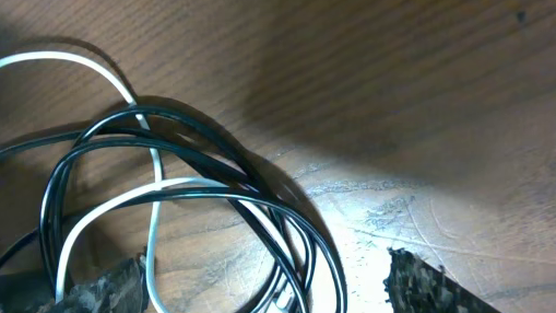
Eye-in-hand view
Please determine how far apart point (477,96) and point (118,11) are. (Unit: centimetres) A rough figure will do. ~15 centimetres
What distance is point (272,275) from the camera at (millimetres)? The depth is 160 millimetres.
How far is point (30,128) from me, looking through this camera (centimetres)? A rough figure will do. It's roughly 18 centimetres from the lens.
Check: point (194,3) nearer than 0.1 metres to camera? no
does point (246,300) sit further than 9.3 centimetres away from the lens yes
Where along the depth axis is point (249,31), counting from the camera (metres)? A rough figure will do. It's about 0.15 metres away.
